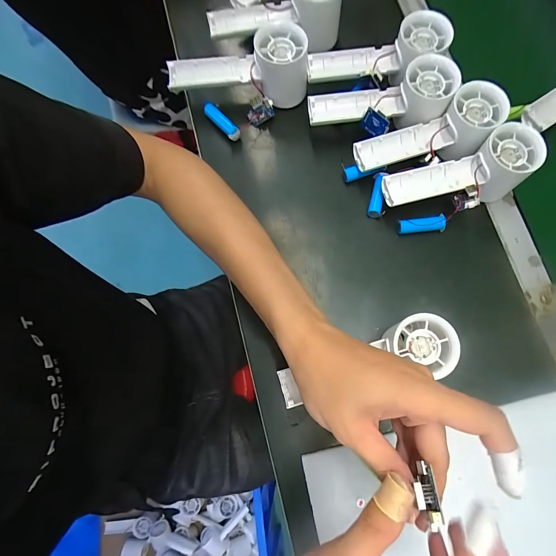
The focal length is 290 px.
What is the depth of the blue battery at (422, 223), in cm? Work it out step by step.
Edge pixels: (398, 226), (446, 222)
Physical size: about 5.3 cm
Size in the image = sqrt((446 - 398)^2 + (226 - 222)^2) = 48 px
Distance = focal length * physical size / size in the image = 290 * 5.3 / 48 = 32.0 cm
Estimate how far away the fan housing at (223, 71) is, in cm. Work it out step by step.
Edge pixels: (167, 64), (307, 64)
Physical size: about 16.1 cm
Size in the image = 307 - 167 = 140 px
Distance = focal length * physical size / size in the image = 290 * 16.1 / 140 = 33.4 cm
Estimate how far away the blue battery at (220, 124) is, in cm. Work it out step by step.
Edge pixels: (204, 104), (239, 139)
Physical size: about 5.8 cm
Size in the image = sqrt((239 - 204)^2 + (139 - 104)^2) = 49 px
Distance = focal length * physical size / size in the image = 290 * 5.8 / 49 = 34.3 cm
